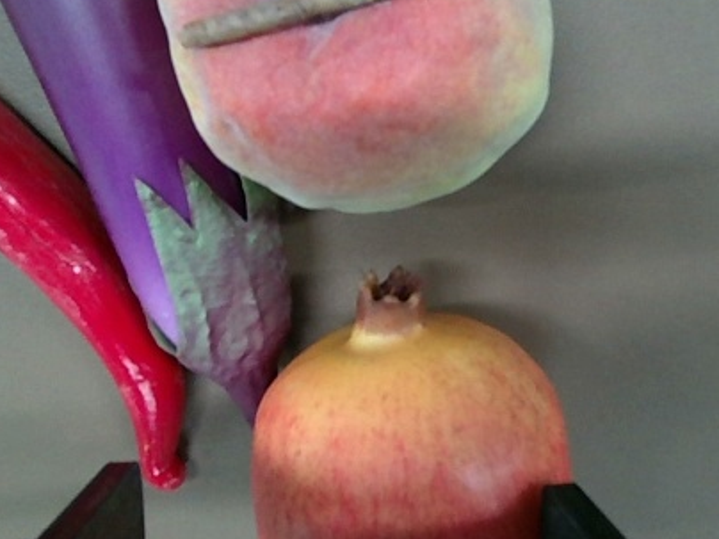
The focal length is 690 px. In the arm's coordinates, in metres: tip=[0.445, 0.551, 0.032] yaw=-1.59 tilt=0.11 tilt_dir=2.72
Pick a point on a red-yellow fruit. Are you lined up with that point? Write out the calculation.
Red-yellow fruit: pixel (412, 474)
Spot straight below the gripper: (350, 482)
Offset right in the image ≈ 0.016 m
Offset up in the image ≈ 0.019 m
Image right, in the arm's axes = (cos(yaw), sin(yaw)) = (cos(-1.59), sin(-1.59)) = (-0.019, -1.000)
Image up, in the arm's axes = (-sin(yaw), cos(yaw)) = (1.000, -0.019)
Move = offset right · image right + offset up · image up = 0.016 · (-0.019, -1.000) + 0.019 · (1.000, -0.019) = (0.019, -0.016) m
Target = tip + move = (0.445, 0.551) + (0.019, -0.016) = (0.464, 0.535) m
Length of the move = √(0.019² + (-0.016)²) = 0.025 m
Lined up (within 0.02 m)? 0.025 ≥ 0.02, so no
